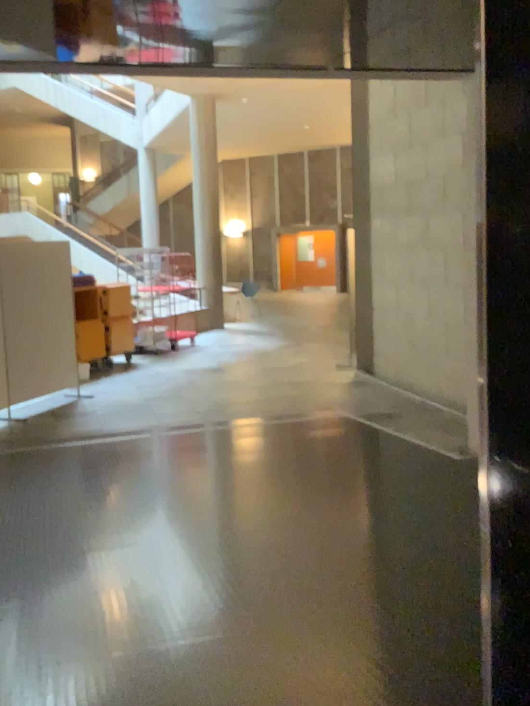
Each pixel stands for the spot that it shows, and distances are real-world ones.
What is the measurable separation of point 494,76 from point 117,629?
2.72 meters

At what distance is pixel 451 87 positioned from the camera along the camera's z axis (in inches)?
44.9

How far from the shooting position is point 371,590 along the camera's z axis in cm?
342

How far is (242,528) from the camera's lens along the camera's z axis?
13.6ft

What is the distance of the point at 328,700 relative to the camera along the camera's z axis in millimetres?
2561

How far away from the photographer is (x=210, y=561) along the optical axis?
12.5 ft

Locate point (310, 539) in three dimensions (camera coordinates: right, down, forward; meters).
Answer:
(0.24, 0.96, 4.04)

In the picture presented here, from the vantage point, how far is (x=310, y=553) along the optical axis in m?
3.88

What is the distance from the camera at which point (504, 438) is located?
3.54 ft

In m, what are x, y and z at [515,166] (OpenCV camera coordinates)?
(0.33, -0.25, 1.02)

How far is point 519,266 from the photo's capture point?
3.37ft

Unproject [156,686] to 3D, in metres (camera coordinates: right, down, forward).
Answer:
(-0.37, 1.14, 2.70)

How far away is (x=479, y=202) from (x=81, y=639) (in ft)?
8.45

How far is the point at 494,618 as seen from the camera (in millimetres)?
1164
